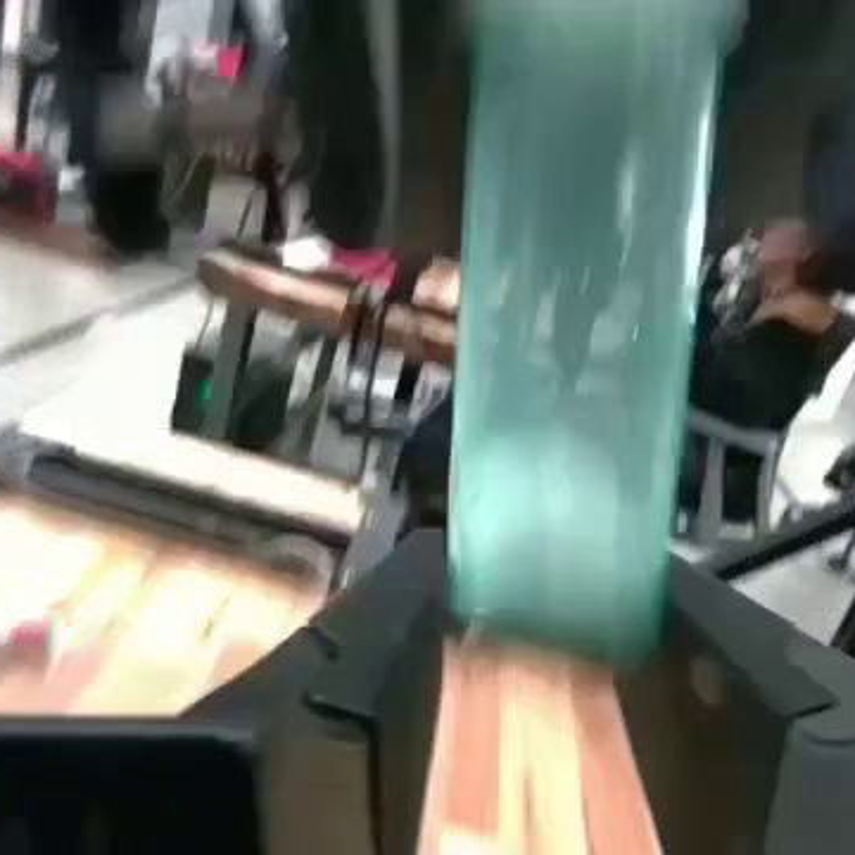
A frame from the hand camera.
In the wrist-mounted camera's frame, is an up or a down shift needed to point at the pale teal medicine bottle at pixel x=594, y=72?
up
